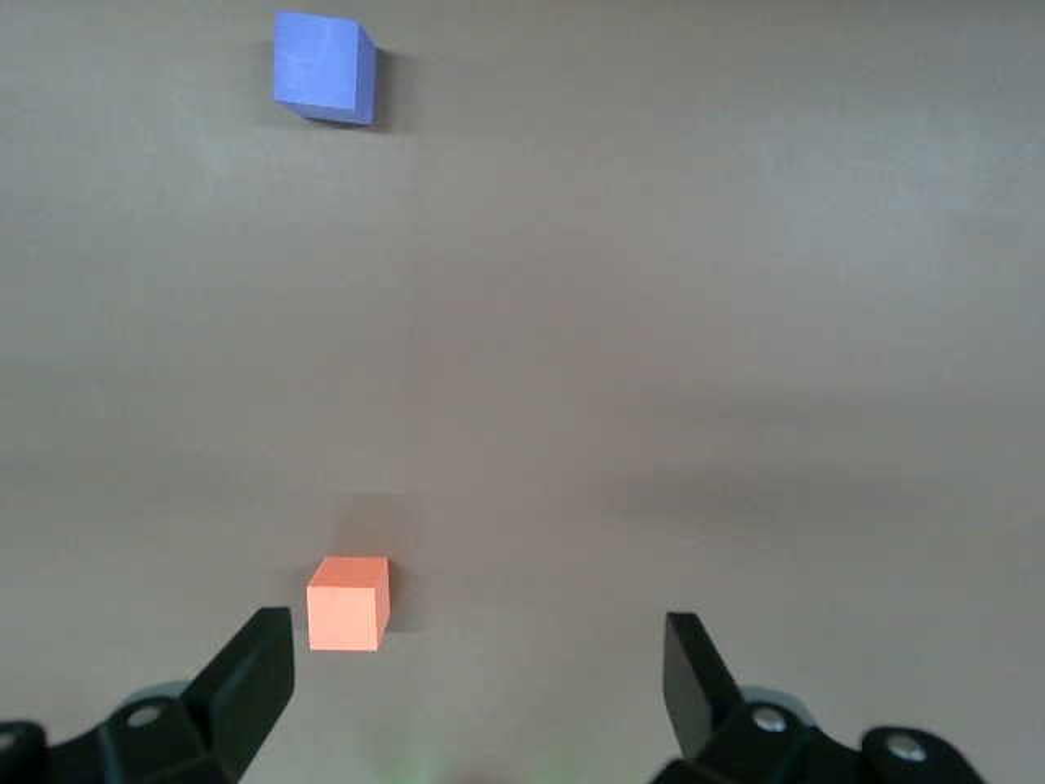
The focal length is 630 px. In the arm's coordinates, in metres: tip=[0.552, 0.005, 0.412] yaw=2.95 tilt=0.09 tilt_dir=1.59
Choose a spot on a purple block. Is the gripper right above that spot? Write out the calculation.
Purple block: pixel (325, 66)
Where the gripper would land: (501, 369)
Gap right in the picture ≈ -0.121 m
Gap up in the picture ≈ 0.236 m
Picture right, in the arm's axes = (cos(yaw), sin(yaw)) = (cos(2.95), sin(2.95)) = (-0.982, 0.190)
Picture up, in the arm's axes = (-sin(yaw), cos(yaw)) = (-0.190, -0.982)
Move = gap right * picture right + gap up * picture up = -0.121 * (-0.982, 0.190) + 0.236 * (-0.190, -0.982) = (0.074, -0.255) m
Goal = tip + move = (0.552, 0.005) + (0.074, -0.255) = (0.626, -0.250) m
Distance to move = sqrt(0.074^2 + (-0.255)^2) = 0.266 m
Lined up (within 0.02 m)? 0.266 >= 0.02, so no
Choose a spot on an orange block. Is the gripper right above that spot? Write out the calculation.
Orange block: pixel (348, 601)
Where the gripper would land: (501, 369)
Gap right in the picture ≈ -0.137 m
Gap up in the picture ≈ -0.195 m
Picture right, in the arm's axes = (cos(yaw), sin(yaw)) = (cos(2.95), sin(2.95)) = (-0.982, 0.190)
Picture up, in the arm's axes = (-sin(yaw), cos(yaw)) = (-0.190, -0.982)
Move = gap right * picture right + gap up * picture up = -0.137 * (-0.982, 0.190) + (-0.195) * (-0.190, -0.982) = (0.172, 0.165) m
Goal = tip + move = (0.552, 0.005) + (0.172, 0.165) = (0.724, 0.170) m
Distance to move = sqrt(0.172^2 + 0.165^2) = 0.238 m
Lined up (within 0.02 m)? 0.238 >= 0.02, so no
